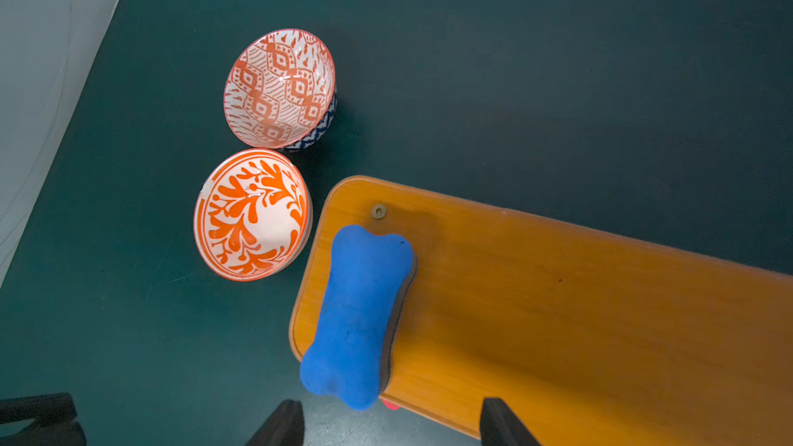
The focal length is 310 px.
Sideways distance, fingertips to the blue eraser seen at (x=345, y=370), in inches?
0.7 in to the left
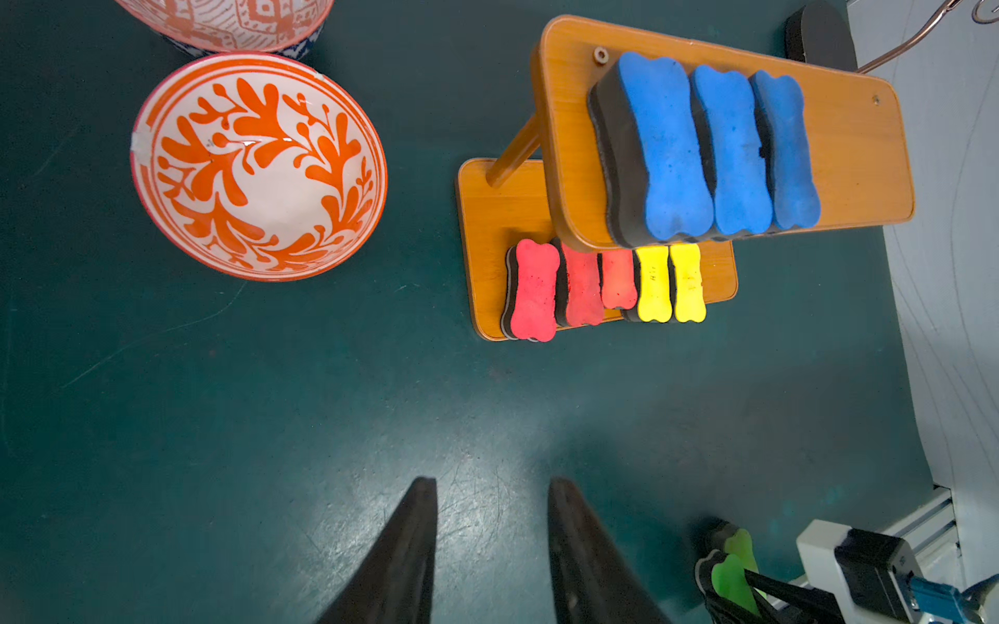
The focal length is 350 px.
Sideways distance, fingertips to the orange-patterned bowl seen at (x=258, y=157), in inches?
5.7 in to the left
